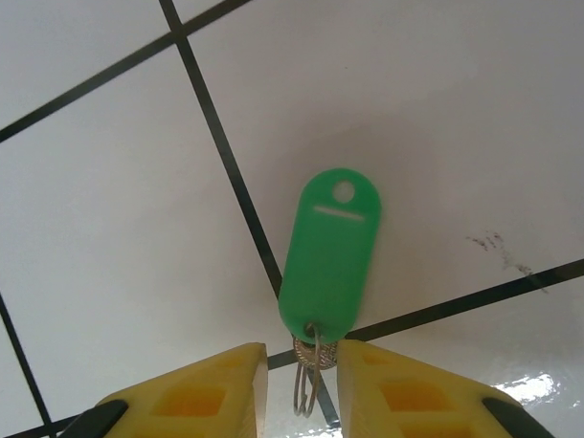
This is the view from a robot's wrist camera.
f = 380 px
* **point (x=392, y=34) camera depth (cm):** 9.7
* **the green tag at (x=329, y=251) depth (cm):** 10.4
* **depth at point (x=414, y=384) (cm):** 7.0
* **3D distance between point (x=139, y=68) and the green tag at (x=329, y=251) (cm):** 7.9
